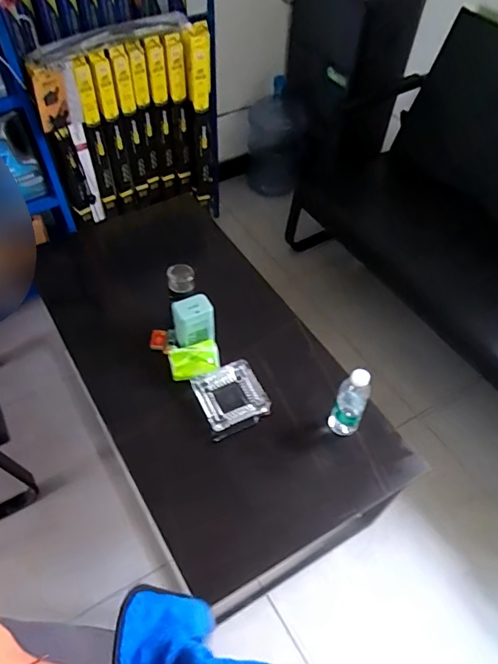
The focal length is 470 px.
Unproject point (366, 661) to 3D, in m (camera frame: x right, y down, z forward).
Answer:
(0.332, 0.926, 1.215)

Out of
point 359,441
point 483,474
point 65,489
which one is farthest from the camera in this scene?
point 483,474

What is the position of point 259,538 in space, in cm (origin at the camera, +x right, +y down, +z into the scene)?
(2.3, 45.3, 97.1)

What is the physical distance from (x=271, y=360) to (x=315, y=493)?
35.5 cm

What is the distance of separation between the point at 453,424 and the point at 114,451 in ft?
3.911

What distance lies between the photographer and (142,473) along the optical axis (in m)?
1.094

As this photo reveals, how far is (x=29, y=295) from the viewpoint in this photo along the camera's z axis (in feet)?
6.191

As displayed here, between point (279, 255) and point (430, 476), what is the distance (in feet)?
3.960

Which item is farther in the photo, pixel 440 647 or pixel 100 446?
pixel 100 446

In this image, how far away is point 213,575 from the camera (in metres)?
0.925

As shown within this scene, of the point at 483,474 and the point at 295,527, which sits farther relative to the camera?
the point at 483,474

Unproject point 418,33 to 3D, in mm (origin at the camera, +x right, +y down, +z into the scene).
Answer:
(671, -1170, 2077)

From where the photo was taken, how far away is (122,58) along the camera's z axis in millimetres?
1662

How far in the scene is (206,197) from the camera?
6.594ft

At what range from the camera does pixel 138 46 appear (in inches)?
65.54

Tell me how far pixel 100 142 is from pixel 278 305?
3.359 feet

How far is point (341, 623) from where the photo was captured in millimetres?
1288

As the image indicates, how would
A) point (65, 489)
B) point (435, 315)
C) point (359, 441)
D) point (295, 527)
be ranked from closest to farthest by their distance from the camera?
point (295, 527) < point (359, 441) < point (65, 489) < point (435, 315)

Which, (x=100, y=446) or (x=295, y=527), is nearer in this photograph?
(x=295, y=527)

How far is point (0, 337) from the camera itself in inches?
72.64

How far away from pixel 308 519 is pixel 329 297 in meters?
1.380

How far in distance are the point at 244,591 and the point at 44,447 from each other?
83.1 centimetres

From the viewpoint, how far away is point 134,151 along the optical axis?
72.58 inches
